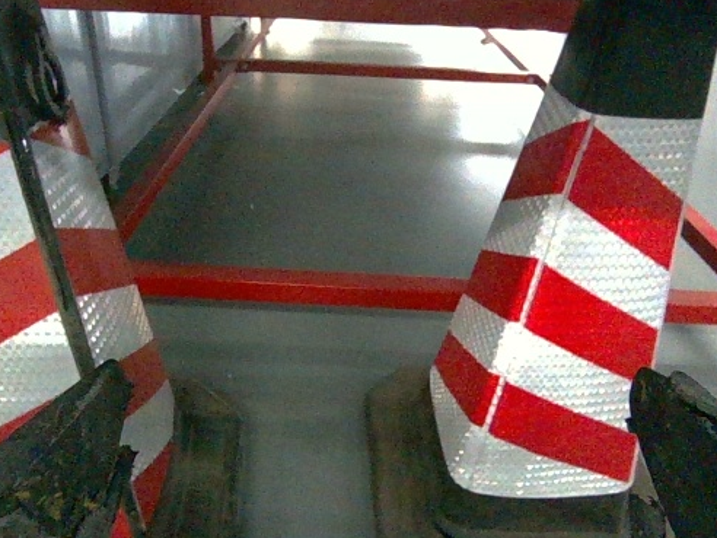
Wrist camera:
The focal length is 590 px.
please estimate depth for the spot at x=606, y=94
1) 471 millimetres
2) 254 millimetres
1
please estimate depth for the spot at x=92, y=407
1) 333 millimetres
2) 63 millimetres
3) 109 millimetres
4) 191 millimetres
3
How far is the spot at x=29, y=34 from me, looking through this camera?
1) 400 millimetres
2) 248 millimetres
3) 154 millimetres
4) 645 millimetres
1
From where the camera sits, does the spot at x=378, y=410 lie nearer than the spot at x=520, y=378?
1) Yes
2) No
2
In the actual world, the spot at x=92, y=407 is how far from the spot at x=520, y=378?
1) 921 millimetres
2) 1628 millimetres
3) 521 millimetres
4) 2876 millimetres
3
i need the depth for the spot at x=676, y=155
1) 494 millimetres
2) 2592 millimetres
3) 1492 millimetres
4) 859 millimetres
1
In three-dimensional space, how far apart are the spot at x=378, y=410 and the spot at x=676, y=155?
1) 249 millimetres
2) 504 millimetres
2
From this vantage point, how far off is the spot at x=75, y=442?
1) 82 millimetres
2) 123 millimetres
1
